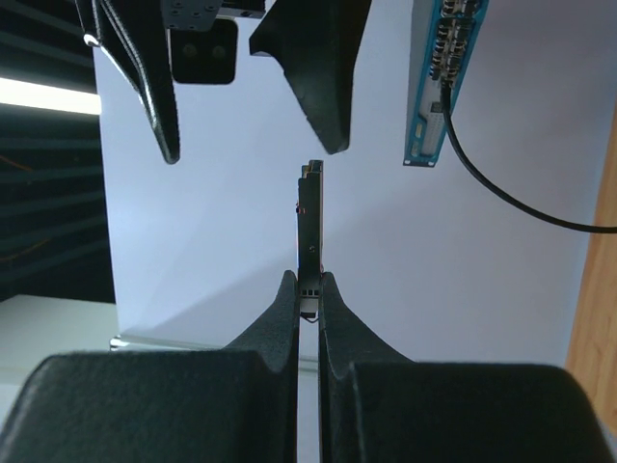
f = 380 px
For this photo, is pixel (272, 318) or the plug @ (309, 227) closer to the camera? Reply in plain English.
Comparing how far pixel (272, 318) and the plug @ (309, 227) are from the camera, the nearer is pixel (272, 318).

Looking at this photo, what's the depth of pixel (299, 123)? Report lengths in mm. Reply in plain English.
Pixel (299, 123) appears at a camera distance of 693 mm.

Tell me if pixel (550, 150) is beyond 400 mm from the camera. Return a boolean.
true

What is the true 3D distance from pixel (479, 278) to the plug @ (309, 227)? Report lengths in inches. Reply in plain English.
Measured in 3D, the distance from pixel (479, 278) to the plug @ (309, 227) is 25.6 in.

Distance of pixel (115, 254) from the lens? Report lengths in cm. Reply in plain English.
From where the picture was taken, pixel (115, 254) is about 83.9 cm away.

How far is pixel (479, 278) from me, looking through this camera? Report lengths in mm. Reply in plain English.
The camera is separated from pixel (479, 278) by 694 mm.

